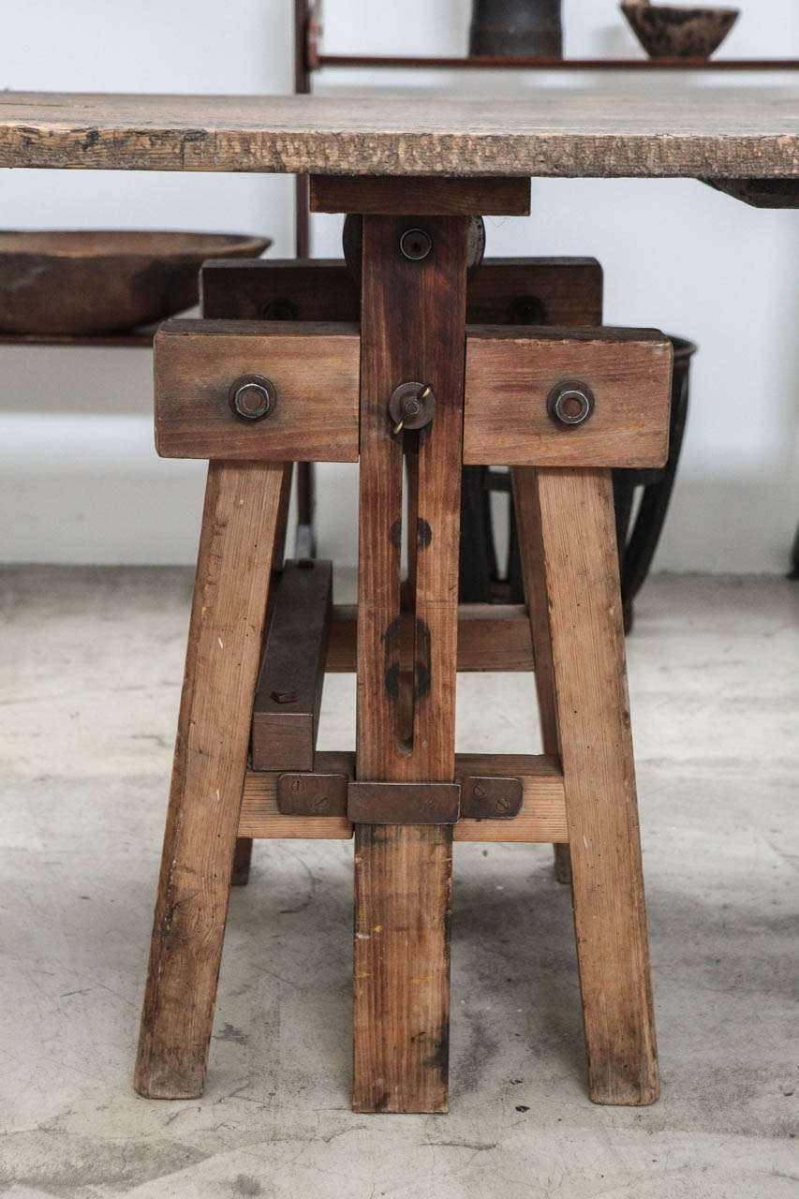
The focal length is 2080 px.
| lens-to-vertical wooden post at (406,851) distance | 1.61 m |
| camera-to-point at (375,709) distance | 1.60 m |
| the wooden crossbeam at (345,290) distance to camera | 1.86 m |
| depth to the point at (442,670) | 1.59 m |
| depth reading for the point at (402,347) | 1.53 m |
